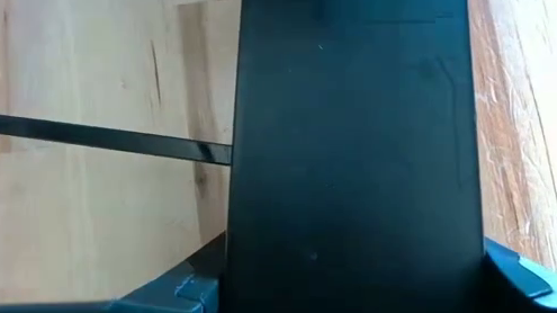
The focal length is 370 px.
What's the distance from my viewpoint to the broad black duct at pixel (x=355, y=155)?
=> 7.1 centimeters
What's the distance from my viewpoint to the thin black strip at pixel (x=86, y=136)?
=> 13.4 centimeters
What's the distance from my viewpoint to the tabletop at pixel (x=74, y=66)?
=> 13.8 centimeters
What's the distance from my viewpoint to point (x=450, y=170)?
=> 6.9 centimeters
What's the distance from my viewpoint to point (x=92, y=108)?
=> 13.5 centimeters
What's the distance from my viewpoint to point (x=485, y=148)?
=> 12.4 centimeters
